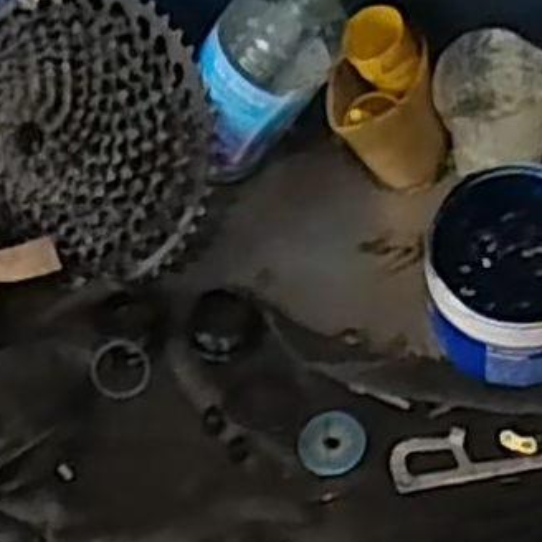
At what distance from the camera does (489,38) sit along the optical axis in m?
0.676

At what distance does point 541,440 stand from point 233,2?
30.4 cm

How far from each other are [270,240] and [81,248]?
11.9cm

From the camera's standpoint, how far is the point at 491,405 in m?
0.646

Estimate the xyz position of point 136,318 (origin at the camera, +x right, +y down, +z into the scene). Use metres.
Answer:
(-0.080, 0.028, 0.700)

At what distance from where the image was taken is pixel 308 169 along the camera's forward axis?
765 millimetres

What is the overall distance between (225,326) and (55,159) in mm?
141

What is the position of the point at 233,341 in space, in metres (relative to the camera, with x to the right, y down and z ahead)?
(-0.022, 0.042, 0.700)

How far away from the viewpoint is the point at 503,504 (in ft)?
2.016

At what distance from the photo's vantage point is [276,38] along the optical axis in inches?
25.91

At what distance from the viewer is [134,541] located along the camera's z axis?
62.9cm

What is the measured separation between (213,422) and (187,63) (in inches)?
8.38

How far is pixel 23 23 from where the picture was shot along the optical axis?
733 millimetres

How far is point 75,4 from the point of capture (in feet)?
2.352

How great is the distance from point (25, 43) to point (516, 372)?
36.1cm

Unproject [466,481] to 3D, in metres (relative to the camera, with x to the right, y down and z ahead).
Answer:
(0.107, 0.116, 0.626)

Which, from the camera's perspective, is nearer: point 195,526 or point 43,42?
point 195,526

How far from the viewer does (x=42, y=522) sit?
2.115ft

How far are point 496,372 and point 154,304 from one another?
0.212m

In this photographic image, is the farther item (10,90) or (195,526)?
(10,90)
